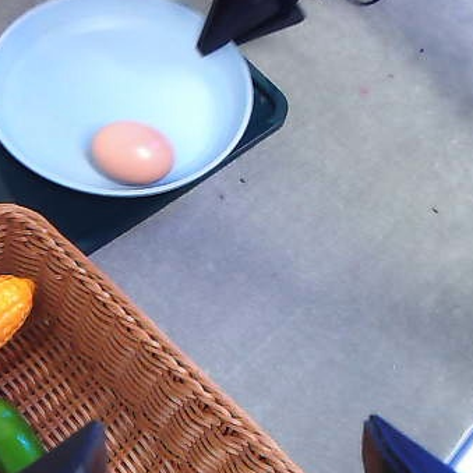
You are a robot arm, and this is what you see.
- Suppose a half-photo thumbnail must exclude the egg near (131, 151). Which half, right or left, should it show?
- Right.
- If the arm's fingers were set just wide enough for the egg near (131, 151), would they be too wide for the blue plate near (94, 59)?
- No.
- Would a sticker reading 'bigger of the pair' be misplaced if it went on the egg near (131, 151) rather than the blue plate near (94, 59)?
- Yes.
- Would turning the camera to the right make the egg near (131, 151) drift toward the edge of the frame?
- Yes.
